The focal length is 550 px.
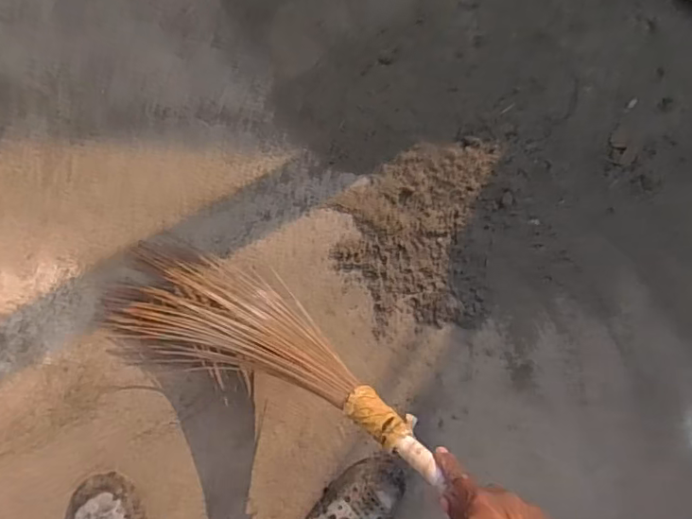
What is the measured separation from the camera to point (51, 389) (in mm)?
826

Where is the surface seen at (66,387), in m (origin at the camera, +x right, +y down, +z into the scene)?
(-0.425, 0.194, 0.828)

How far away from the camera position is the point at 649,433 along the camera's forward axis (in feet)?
3.17

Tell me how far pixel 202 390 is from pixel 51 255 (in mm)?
306

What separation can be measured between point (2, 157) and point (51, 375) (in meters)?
0.33

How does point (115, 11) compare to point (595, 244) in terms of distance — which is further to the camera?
point (595, 244)

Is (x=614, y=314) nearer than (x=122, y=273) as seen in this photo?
No

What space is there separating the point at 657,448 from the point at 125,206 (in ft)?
3.22

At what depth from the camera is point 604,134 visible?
0.93m

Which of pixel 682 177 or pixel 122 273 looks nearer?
pixel 122 273

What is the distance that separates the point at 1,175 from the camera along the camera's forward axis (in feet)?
2.61

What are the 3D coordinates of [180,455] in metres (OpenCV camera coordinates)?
(-0.260, 0.306, 0.857)

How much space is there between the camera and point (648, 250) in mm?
941

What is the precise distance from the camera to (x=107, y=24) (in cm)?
79.9

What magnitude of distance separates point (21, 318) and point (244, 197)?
378mm

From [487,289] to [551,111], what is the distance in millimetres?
319

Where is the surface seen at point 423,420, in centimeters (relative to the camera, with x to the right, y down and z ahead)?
(12.8, 26.4, 90.3)

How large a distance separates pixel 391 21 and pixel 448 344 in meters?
0.53

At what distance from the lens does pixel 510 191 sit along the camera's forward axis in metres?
0.90

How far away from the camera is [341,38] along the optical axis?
84.5 centimetres

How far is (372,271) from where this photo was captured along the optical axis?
872mm
